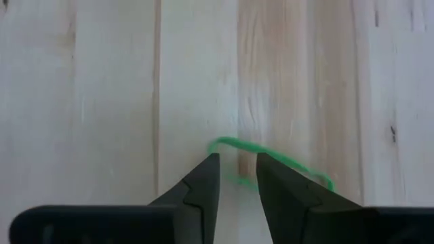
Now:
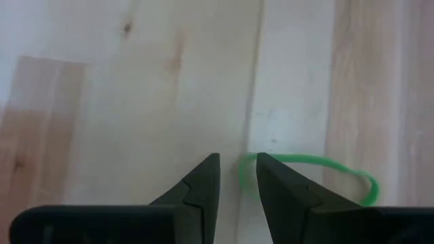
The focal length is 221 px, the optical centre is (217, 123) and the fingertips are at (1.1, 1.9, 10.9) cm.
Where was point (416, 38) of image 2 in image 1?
out of view
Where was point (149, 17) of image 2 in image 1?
out of view
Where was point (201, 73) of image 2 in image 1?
[100, 46]
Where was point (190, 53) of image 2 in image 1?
[84, 24]
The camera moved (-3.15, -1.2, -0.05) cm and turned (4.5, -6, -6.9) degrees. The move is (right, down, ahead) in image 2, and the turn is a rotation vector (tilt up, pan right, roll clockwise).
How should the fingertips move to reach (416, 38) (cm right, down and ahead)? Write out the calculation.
Match in image 1: out of view, so can't triangulate
Estimated depth ≈ 13.5 cm
Right of the camera ≈ 12.3 cm
Down from the camera ≈ -5.3 cm
Offset = (right, down, depth) - fingertips = (12.3, -5.3, 13.5) - (1.1, 1.9, 10.9) = (11.2, -7.2, 2.6) cm
If I closed now, would that point be between the fingertips? no
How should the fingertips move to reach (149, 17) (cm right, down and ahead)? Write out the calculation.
Match in image 1: out of view, so can't triangulate
Estimated depth ≈ 12.9 cm
Right of the camera = (x - centre x) * depth / focal length = (149 - 217) * 12.9 / 221 = -4.0 cm
Down from the camera = (y - centre y) * depth / focal length = (17 - 123) * 12.9 / 221 = -6.2 cm
Offset = (right, down, depth) - fingertips = (-4.0, -6.2, 12.9) - (1.1, 1.9, 10.9) = (-5.1, -8.1, 2.0) cm
If I closed now, would that point be between the fingertips? no
